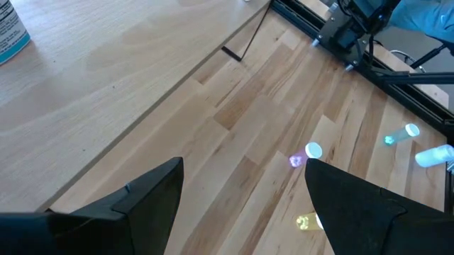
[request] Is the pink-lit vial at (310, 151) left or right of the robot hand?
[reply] right
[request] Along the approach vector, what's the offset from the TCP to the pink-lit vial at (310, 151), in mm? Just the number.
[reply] 227
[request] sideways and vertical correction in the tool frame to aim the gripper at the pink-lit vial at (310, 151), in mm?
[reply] 116 to the right / 99 down
